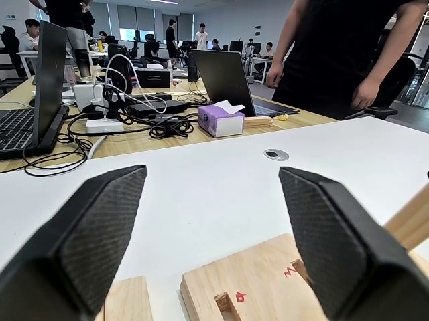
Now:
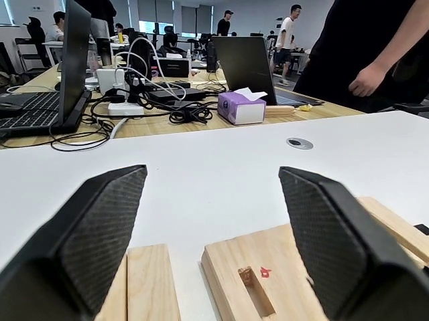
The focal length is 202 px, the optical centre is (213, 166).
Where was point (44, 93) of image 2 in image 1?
[18, 110]
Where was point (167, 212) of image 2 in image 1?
[146, 237]
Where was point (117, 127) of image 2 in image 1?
[95, 146]
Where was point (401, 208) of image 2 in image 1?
hidden
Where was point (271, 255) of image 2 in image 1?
[246, 278]
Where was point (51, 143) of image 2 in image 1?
[24, 168]
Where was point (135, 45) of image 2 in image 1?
[113, 61]
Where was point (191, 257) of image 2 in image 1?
[170, 284]
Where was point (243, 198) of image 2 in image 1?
[223, 217]
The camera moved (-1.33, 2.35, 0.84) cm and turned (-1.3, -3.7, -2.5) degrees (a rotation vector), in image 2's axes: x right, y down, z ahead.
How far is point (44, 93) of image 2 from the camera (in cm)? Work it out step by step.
Match in image 1: (18, 110)
Lens distortion: small
Without the rotation = (18, 110) rotated by (1.3, 3.7, 2.5) degrees = (43, 101)
Disparity in y = 101 - 93 = 8 px, too small to triangulate
Depth by eye ≈ 64.0 cm
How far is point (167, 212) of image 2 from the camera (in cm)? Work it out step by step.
Match in image 1: (146, 237)
Lens distortion: small
Without the rotation = (146, 237) rotated by (1.3, 3.7, 2.5) degrees = (158, 228)
Disparity in y = 228 - 212 = 16 px
Pixels from centre = 228 - 166 = 62 px
Depth = (focal length * move down - pixels from centre * move ahead) / disparity = (202 * 2.35 - 62 * 0.84) / 16 = (474.7 - 52.08) / 16 = 422.62 / 16 = 26.4 cm
